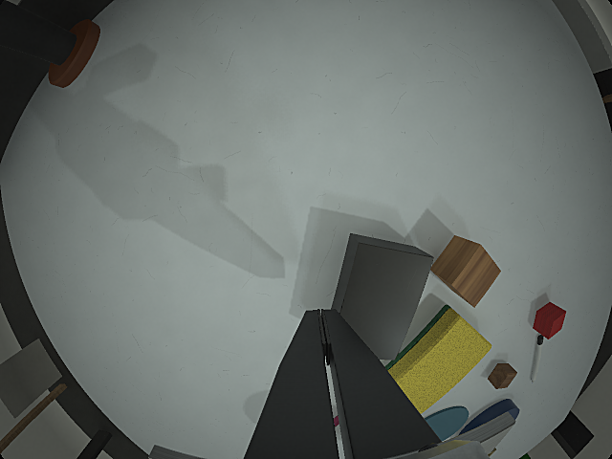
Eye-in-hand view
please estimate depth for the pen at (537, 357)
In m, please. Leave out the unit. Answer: 0.173
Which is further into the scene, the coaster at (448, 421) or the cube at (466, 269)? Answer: coaster
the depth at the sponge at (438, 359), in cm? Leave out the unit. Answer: 15.0
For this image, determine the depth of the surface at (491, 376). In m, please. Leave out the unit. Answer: 0.179
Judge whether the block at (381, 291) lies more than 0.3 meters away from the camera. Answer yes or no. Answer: no
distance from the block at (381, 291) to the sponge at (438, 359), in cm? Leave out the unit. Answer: 9.3
